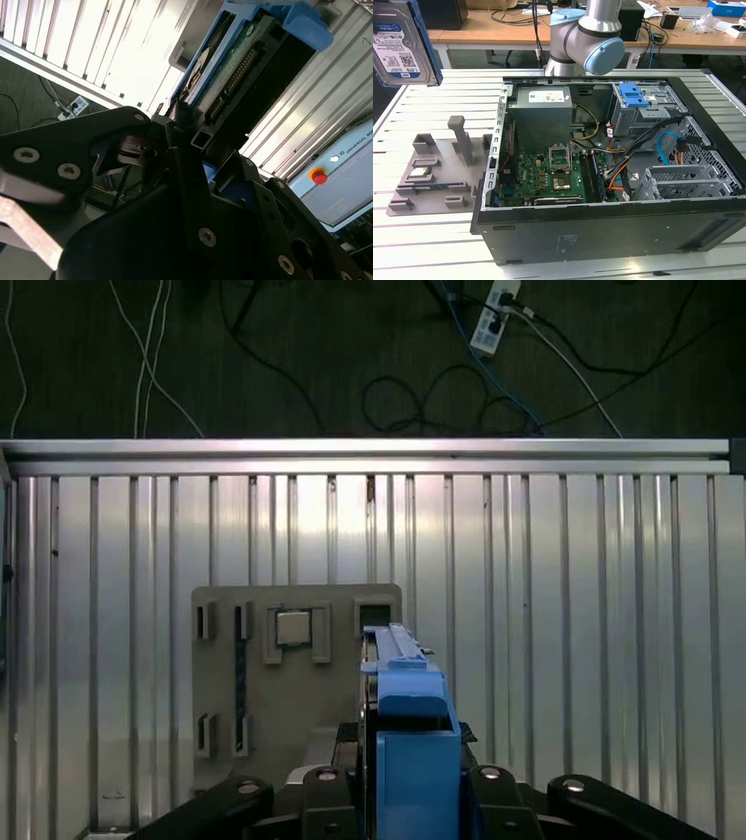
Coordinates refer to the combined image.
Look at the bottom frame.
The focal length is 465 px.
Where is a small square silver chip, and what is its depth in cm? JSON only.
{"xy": [292, 625], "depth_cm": 45.0}
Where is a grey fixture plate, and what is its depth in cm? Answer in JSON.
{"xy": [235, 689], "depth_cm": 45.3}
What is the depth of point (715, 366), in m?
1.372
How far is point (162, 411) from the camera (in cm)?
130.4
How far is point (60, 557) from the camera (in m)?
0.462
